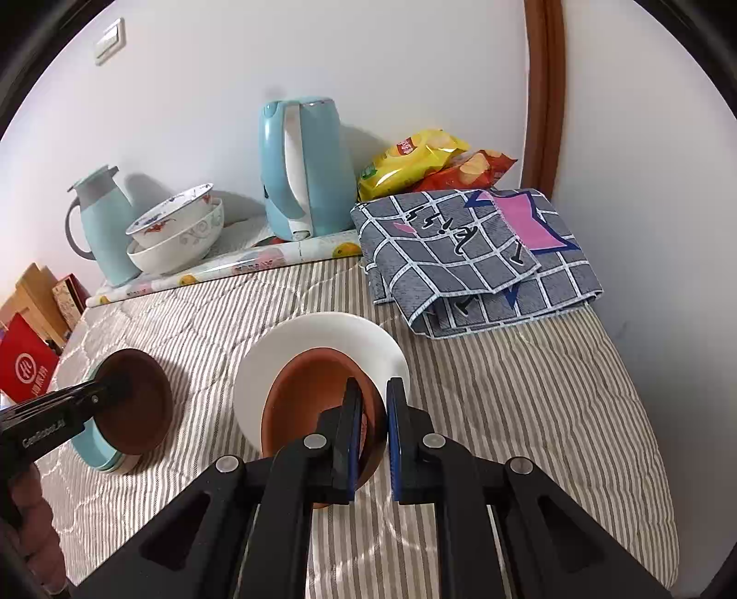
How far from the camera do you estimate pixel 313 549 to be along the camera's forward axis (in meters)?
0.146

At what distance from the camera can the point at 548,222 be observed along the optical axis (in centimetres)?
29.6

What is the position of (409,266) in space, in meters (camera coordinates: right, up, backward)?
(0.031, 0.042, -0.249)

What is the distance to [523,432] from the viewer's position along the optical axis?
0.635 feet

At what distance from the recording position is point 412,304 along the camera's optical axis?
0.767 feet

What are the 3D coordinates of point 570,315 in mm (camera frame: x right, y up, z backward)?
(227, -2, -271)

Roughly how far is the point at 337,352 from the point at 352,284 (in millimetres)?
216

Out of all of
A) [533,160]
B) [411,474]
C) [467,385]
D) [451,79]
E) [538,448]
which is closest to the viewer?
[411,474]

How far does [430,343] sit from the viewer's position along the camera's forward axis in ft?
0.865

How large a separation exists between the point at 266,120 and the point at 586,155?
488 millimetres

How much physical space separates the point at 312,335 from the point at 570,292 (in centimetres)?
27.0

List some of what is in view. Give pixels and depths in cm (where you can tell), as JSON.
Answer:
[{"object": "white bowl", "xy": [322, 331], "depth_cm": 22.2}, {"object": "dark brown bowl", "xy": [133, 405]}, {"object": "orange-brown bowl", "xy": [309, 396], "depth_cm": 12.6}, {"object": "blue plates", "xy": [92, 446]}]

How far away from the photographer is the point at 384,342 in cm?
20.4

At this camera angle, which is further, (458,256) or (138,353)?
(458,256)

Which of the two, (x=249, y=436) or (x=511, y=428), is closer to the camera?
(x=249, y=436)

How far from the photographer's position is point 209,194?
14.92 inches

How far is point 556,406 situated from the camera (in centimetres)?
20.4
